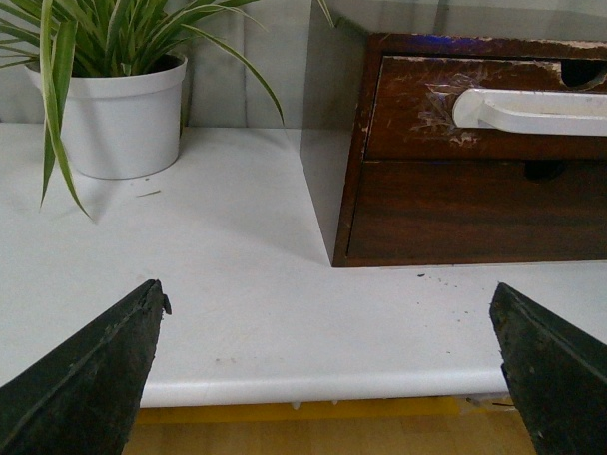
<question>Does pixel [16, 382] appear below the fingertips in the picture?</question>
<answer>yes</answer>
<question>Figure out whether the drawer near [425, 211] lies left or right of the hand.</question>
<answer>right</answer>
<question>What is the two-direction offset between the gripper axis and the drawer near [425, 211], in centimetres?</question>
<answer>right by 11.2 centimeters / down by 10.0 centimeters</answer>
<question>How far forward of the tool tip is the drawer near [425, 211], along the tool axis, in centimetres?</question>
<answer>22.8 centimeters</answer>
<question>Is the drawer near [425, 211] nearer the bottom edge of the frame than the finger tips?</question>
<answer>no</answer>
